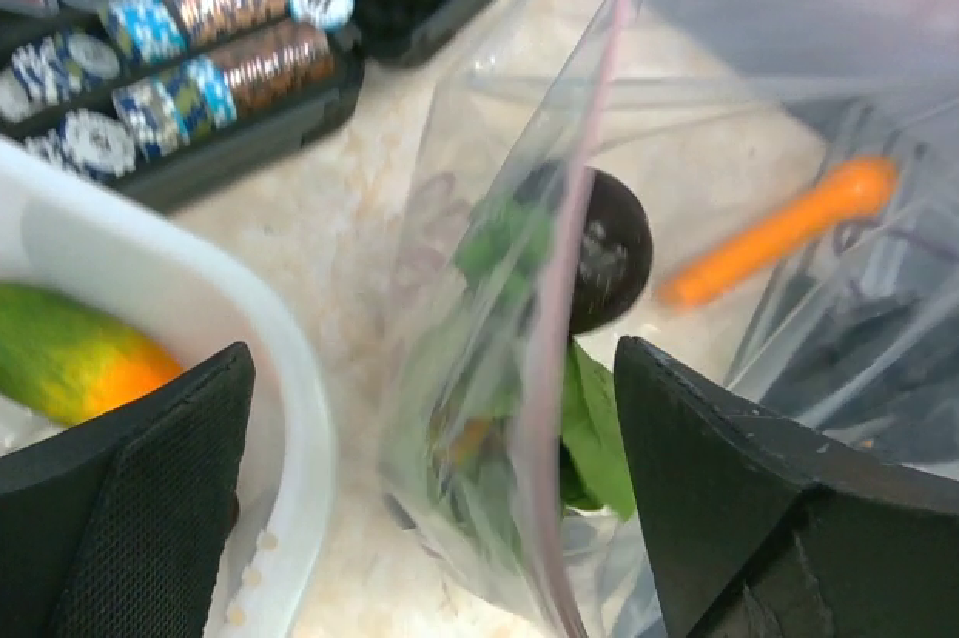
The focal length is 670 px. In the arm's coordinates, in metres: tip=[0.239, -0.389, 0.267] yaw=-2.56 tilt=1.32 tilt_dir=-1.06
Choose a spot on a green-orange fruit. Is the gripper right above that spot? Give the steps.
Green-orange fruit: pixel (53, 355)
Where the gripper would land: (327, 488)
Error right in the image ≈ -0.132 m
Error up in the image ≈ 0.045 m
Image right, in the arm's axes = (cos(yaw), sin(yaw)) = (cos(-2.56), sin(-2.56)) = (-0.836, -0.549)
Image up, in the arm's axes = (-sin(yaw), cos(yaw)) = (0.549, -0.836)
Move = error right * image right + error up * image up = -0.132 * (-0.836, -0.549) + 0.045 * (0.549, -0.836) = (0.135, 0.035) m
Target = tip + move = (0.239, -0.389) + (0.135, 0.035) = (0.374, -0.354) m
Length of the move = sqrt(0.135^2 + 0.035^2) = 0.139 m
Lined up (within 0.02 m)? 0.139 >= 0.02, so no
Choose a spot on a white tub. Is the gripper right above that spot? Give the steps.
White tub: pixel (282, 359)
Where the gripper would land: (327, 488)
Error right in the image ≈ -0.032 m
Error up in the image ≈ 0.026 m
Image right, in the arm's axes = (cos(yaw), sin(yaw)) = (cos(-2.56), sin(-2.56)) = (-0.836, -0.549)
Image up, in the arm's axes = (-sin(yaw), cos(yaw)) = (0.549, -0.836)
Move = error right * image right + error up * image up = -0.032 * (-0.836, -0.549) + 0.026 * (0.549, -0.836) = (0.041, -0.004) m
Target = tip + move = (0.239, -0.389) + (0.041, -0.004) = (0.280, -0.393) m
Length of the move = sqrt(0.041^2 + (-0.004)^2) = 0.041 m
Lined up (within 0.02 m)? 0.041 >= 0.02, so no
